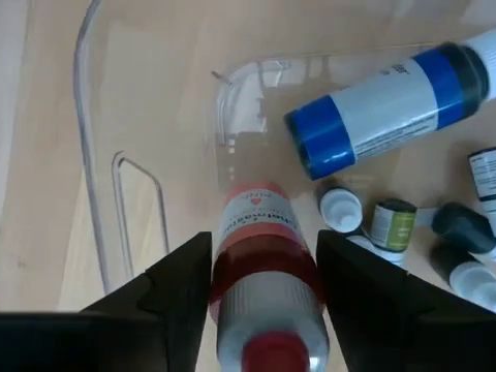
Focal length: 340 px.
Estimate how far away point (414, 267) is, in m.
0.184
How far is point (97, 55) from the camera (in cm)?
18.6
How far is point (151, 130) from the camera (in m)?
0.190
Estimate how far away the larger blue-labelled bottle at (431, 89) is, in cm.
14.6
